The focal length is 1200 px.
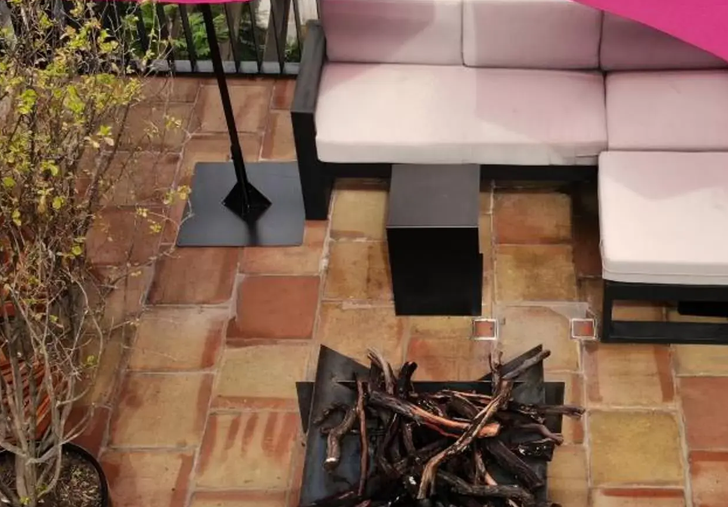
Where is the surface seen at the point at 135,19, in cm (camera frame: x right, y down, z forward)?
(-63, -65, 340)

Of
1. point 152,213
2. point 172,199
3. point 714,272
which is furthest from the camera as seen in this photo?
point 152,213

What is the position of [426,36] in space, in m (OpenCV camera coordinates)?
(0.27, -0.93, 5.09)

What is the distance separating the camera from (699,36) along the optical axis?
3.71 meters

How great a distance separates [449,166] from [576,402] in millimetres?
1049

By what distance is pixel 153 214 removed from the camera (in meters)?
5.24

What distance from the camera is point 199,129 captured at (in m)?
5.63

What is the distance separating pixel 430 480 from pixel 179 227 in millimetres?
1844

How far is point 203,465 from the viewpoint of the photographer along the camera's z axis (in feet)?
14.5

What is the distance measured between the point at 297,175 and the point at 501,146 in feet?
3.27

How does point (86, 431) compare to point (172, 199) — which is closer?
point (172, 199)

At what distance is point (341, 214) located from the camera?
520cm

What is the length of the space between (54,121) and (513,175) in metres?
2.37

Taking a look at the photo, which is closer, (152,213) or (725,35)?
(725,35)

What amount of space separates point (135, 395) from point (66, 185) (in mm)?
1574

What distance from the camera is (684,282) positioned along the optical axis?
439 centimetres

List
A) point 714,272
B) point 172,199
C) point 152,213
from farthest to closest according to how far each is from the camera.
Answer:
point 152,213
point 714,272
point 172,199

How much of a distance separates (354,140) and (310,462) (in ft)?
4.48

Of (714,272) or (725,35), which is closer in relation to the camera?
(725,35)

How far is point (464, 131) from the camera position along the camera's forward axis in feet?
15.8

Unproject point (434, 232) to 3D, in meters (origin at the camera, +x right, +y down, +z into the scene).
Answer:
(0.27, -0.08, 4.50)

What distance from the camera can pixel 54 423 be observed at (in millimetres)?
3602

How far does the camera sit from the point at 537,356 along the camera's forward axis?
14.2 ft
